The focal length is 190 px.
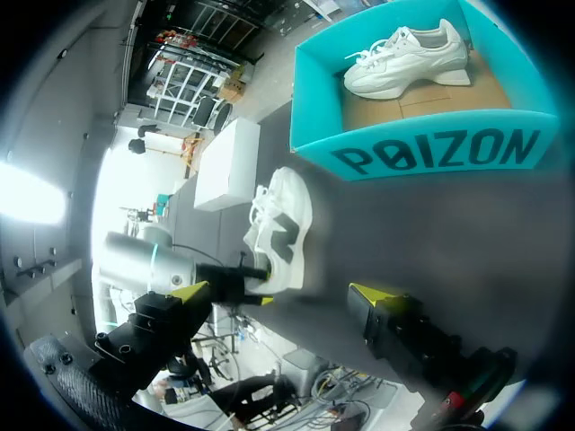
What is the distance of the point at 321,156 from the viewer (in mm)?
262

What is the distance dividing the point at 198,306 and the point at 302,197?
0.343 m

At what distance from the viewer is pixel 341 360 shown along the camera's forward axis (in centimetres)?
30.8

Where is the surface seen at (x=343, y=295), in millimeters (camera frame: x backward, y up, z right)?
(-338, -153, 122)

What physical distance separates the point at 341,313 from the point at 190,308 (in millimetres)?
331

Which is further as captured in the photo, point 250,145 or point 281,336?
point 250,145

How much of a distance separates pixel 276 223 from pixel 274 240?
0.036 meters

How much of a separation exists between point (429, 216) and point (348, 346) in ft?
0.952

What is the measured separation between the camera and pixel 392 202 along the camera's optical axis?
0.287 m

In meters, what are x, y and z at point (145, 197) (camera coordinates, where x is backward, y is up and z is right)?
(-3.687, 0.478, -3.237)

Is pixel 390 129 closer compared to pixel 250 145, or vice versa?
pixel 390 129

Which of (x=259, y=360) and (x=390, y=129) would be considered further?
(x=259, y=360)

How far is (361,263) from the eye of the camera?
1.049 ft

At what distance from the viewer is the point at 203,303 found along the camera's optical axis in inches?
4.14

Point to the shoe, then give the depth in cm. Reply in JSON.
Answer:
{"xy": [282, 215], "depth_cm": 40.0}

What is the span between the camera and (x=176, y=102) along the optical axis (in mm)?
3206

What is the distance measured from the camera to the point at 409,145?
17.7 centimetres

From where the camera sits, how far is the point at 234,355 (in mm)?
2099
